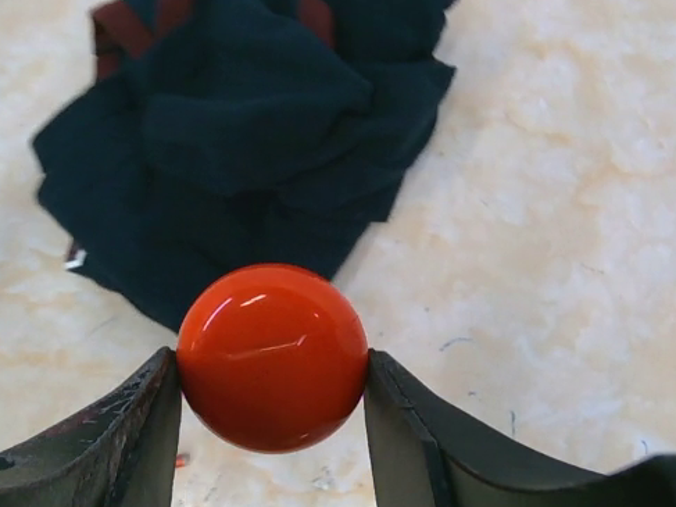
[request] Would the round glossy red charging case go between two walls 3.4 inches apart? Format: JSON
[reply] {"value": true}
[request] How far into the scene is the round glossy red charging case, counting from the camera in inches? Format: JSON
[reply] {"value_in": 5}
